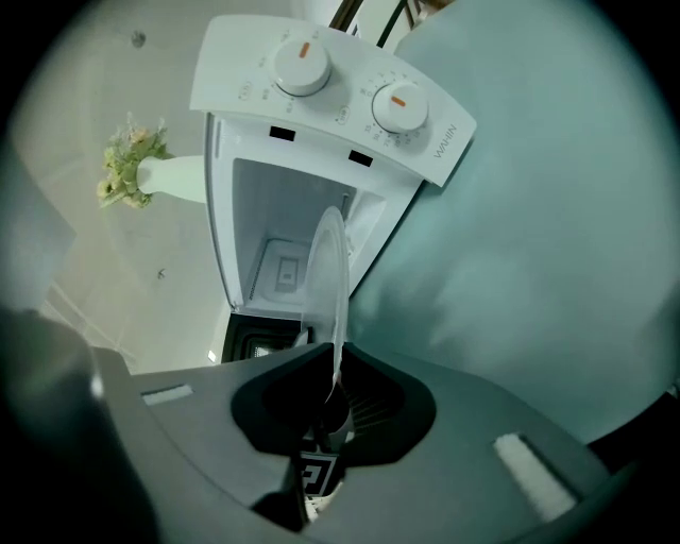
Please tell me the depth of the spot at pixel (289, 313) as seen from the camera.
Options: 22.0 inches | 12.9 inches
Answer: 12.9 inches
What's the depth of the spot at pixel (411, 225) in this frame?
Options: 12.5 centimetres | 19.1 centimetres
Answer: 19.1 centimetres
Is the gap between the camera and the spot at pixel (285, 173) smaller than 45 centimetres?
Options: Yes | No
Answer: Yes
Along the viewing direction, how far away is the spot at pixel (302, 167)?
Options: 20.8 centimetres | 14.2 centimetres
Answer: 14.2 centimetres
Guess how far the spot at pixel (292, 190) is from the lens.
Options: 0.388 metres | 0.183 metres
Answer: 0.388 metres
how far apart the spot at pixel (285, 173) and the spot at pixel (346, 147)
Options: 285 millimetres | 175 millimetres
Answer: 285 millimetres
